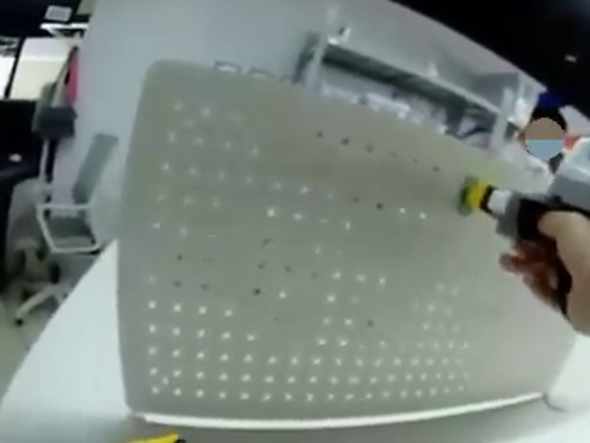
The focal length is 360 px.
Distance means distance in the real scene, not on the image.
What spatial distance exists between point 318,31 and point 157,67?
2.730 metres

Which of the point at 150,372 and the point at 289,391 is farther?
the point at 289,391

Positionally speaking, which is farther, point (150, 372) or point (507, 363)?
point (507, 363)

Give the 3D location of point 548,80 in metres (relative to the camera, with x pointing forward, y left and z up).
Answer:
(2.932, -2.509, 1.612)

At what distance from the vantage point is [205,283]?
338 millimetres

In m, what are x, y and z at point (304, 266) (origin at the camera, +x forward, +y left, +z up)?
(0.352, -0.009, -0.044)

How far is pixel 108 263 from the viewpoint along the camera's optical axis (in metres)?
0.787

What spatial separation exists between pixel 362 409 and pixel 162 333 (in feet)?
0.871

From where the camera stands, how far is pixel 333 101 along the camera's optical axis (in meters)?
0.319

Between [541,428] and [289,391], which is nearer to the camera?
[289,391]

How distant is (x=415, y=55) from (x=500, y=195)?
3.031 metres

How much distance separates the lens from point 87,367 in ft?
1.380

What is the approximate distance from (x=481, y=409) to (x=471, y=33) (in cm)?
330.9

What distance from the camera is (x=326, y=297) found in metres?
0.365

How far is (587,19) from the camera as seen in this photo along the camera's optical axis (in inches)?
71.06

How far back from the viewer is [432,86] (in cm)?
243.3

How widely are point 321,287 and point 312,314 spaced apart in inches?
1.23

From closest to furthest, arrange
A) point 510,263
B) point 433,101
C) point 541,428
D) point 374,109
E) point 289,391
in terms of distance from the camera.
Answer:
point 510,263 < point 374,109 < point 289,391 < point 541,428 < point 433,101

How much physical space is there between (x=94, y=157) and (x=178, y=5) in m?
1.306

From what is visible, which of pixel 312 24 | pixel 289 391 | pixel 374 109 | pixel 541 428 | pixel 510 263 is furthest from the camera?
pixel 312 24

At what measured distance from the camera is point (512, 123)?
2469mm

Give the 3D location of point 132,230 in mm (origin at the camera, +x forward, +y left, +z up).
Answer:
(311, 152, -4)

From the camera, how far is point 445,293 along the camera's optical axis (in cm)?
39.6
